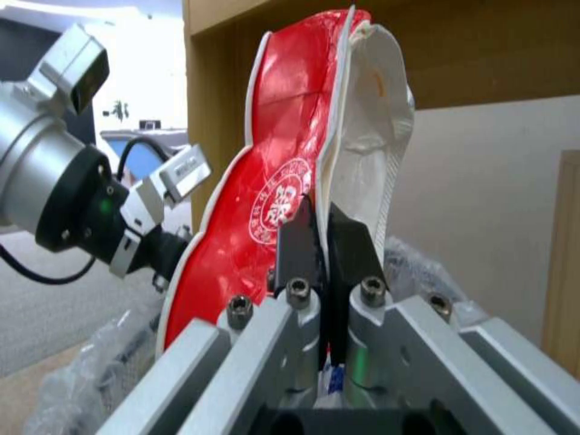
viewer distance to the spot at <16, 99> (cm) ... 19.2
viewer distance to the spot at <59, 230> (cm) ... 19.5
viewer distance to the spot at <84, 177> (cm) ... 19.5
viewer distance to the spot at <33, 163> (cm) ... 18.5
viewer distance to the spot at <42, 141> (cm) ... 19.0
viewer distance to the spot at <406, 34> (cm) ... 60.2
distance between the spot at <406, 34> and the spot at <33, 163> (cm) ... 63.4
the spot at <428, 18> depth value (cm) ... 57.2
